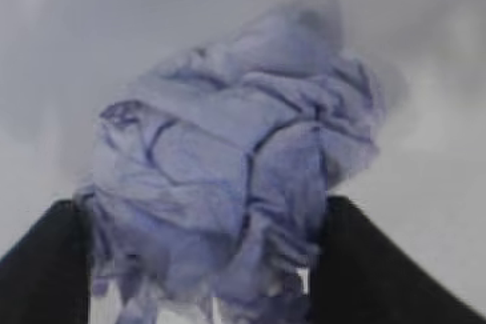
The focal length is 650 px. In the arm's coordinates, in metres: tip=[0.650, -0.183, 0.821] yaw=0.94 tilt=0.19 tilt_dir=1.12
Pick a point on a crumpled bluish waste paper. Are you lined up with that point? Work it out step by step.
Crumpled bluish waste paper: pixel (227, 166)
Spot straight below the gripper: (195, 217)
Gap right in the picture ≈ 0.003 m
Gap up in the picture ≈ 0.016 m
Picture right, in the arm's axes = (cos(yaw), sin(yaw)) = (cos(0.94), sin(0.94)) = (0.590, 0.808)
Picture up, in the arm's axes = (-sin(yaw), cos(yaw)) = (-0.808, 0.590)
Move = gap right * picture right + gap up * picture up = 0.003 * (0.590, 0.808) + 0.016 * (-0.808, 0.590) = (-0.011, 0.012) m
New position = tip + move = (0.650, -0.183) + (-0.011, 0.012) = (0.639, -0.171) m
Distance to move = sqrt((-0.011)^2 + 0.012^2) = 0.016 m
Lined up (within 0.02 m)? 0.016 < 0.02, so yes
